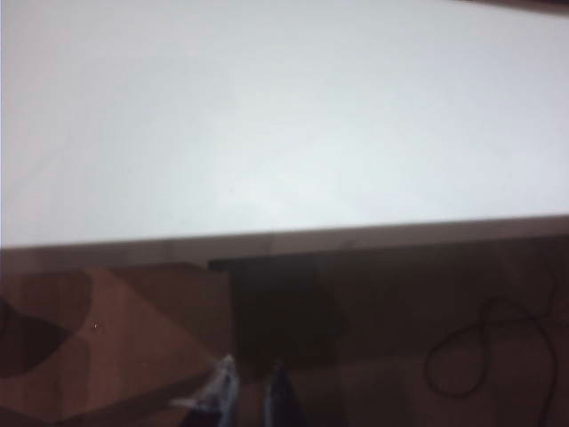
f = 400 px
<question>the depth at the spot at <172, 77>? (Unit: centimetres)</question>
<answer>23.0cm from the camera.</answer>
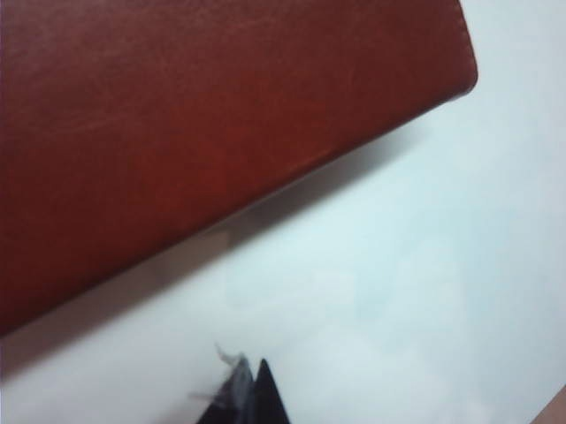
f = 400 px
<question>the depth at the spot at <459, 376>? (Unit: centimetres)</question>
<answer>20.0cm from the camera.</answer>
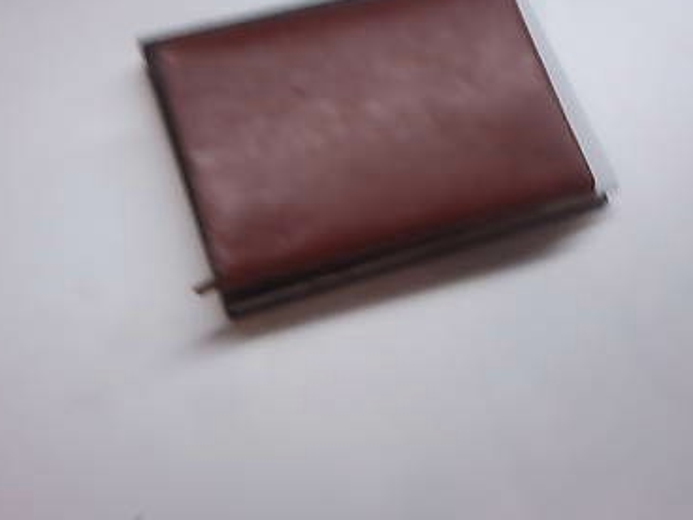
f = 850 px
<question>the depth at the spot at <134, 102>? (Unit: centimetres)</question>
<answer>51.1cm from the camera.</answer>
